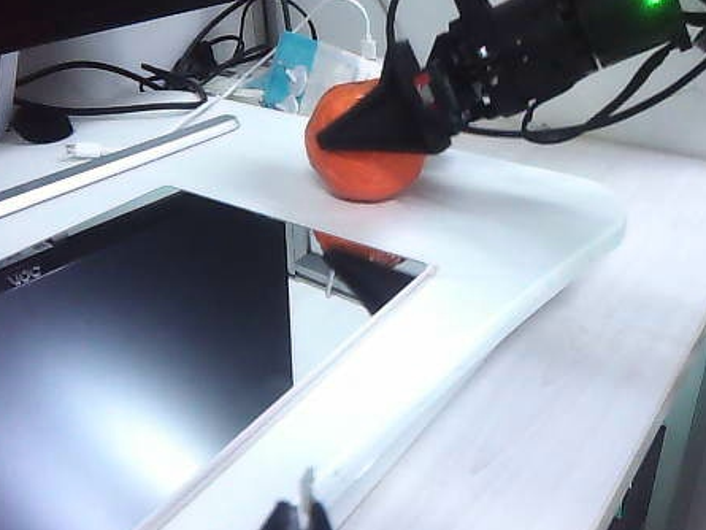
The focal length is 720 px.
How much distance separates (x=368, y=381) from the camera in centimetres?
29.7

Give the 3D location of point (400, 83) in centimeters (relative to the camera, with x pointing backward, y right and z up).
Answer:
(-38.0, 2.5, 9.7)

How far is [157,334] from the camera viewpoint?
333 mm

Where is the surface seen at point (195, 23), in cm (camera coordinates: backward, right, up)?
(-80.6, -17.6, 27.2)

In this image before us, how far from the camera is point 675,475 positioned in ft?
2.268

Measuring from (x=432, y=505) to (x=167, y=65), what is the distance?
0.625 meters

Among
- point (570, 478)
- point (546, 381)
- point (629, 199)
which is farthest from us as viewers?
point (629, 199)

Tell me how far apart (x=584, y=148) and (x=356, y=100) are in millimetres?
307

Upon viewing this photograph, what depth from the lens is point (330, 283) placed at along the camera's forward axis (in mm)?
367

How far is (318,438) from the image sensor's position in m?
0.270

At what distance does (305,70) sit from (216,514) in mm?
504

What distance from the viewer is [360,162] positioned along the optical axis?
422 mm

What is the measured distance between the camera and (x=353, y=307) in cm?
34.7

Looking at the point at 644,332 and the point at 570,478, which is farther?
the point at 644,332

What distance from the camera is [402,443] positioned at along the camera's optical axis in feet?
0.953

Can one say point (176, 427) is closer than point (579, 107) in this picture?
Yes

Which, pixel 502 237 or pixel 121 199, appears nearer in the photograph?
pixel 502 237

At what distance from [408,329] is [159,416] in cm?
11.3

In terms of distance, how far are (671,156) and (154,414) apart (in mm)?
519

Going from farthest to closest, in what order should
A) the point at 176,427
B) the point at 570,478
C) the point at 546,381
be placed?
the point at 546,381, the point at 570,478, the point at 176,427

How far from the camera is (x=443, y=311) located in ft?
1.117

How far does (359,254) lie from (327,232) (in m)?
0.033

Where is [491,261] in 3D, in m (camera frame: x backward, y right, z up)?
(-0.381, 0.073, 0.002)
